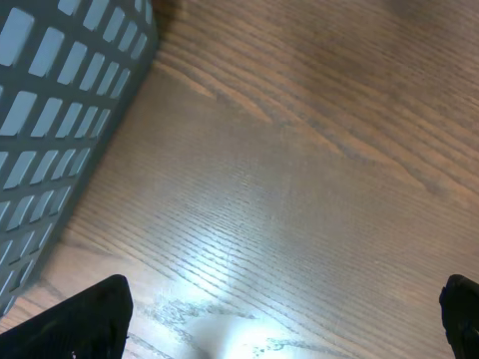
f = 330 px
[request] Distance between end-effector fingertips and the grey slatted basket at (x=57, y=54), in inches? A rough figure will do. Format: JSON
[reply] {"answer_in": 7}
